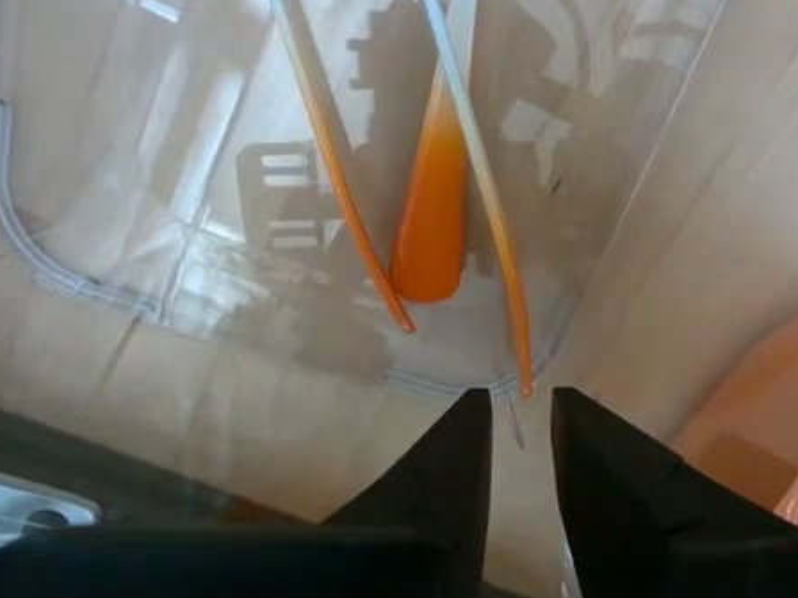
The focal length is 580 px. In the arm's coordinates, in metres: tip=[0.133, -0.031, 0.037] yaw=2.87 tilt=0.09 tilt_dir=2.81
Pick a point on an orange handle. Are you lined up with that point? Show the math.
Orange handle: pixel (426, 269)
Spot straight below the gripper: (486, 316)
Offset right in the picture ≈ -0.016 m
Offset up in the picture ≈ 0.015 m
Picture right, in the arm's axes = (cos(yaw), sin(yaw)) = (cos(2.87), sin(2.87)) = (-0.963, 0.268)
Picture up, in the arm's axes = (-sin(yaw), cos(yaw)) = (-0.268, -0.963)
Move = offset right × picture right + offset up × picture up = -0.016 × (-0.963, 0.268) + 0.015 × (-0.268, -0.963) = (0.011, -0.019) m
Target = tip + move = (0.133, -0.031) + (0.011, -0.019) = (0.144, -0.050) m
Distance to move = √(0.011² + (-0.019)²) = 0.022 m
Lined up (within 0.02 m)? 0.022 ≥ 0.02, so no
